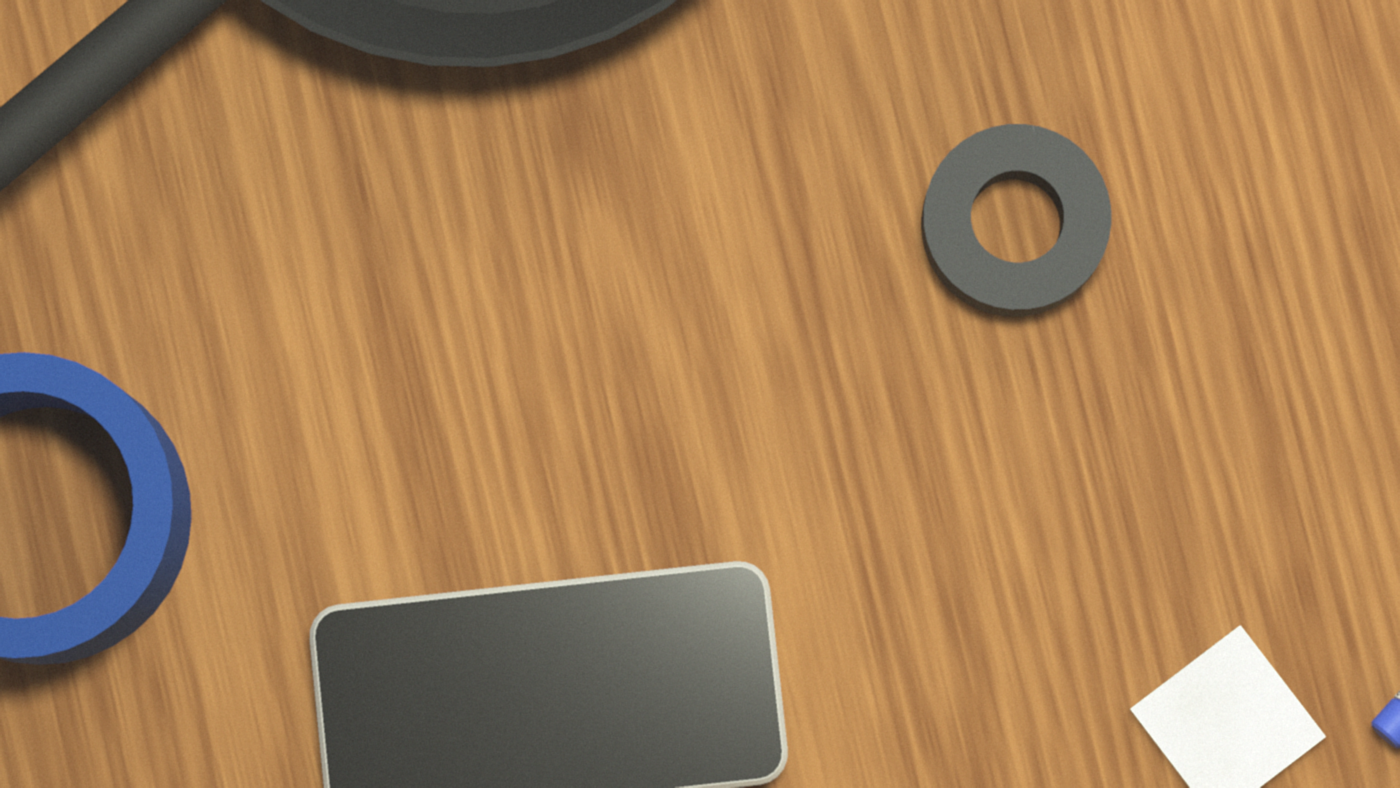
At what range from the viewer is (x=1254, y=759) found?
4.479 ft

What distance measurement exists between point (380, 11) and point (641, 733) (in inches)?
10.42

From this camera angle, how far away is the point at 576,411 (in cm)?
138.5

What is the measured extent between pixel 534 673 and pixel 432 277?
143 mm

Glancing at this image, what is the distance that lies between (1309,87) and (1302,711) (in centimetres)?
21.7

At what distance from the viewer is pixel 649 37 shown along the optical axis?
55.10 inches

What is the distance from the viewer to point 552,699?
1365mm

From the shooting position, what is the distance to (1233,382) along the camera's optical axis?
138.4 centimetres

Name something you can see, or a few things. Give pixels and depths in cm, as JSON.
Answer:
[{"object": "tile", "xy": [1227, 718], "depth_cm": 136.7}]

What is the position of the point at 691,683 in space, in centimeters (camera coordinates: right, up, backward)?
(-0.3, -9.9, -136.6)

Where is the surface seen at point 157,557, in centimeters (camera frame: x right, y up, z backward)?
(-18.0, -5.4, -133.2)

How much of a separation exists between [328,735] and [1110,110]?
1.136 feet

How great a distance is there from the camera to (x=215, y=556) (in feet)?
4.527

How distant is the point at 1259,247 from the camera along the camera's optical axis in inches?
54.71

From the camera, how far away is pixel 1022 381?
1385 millimetres
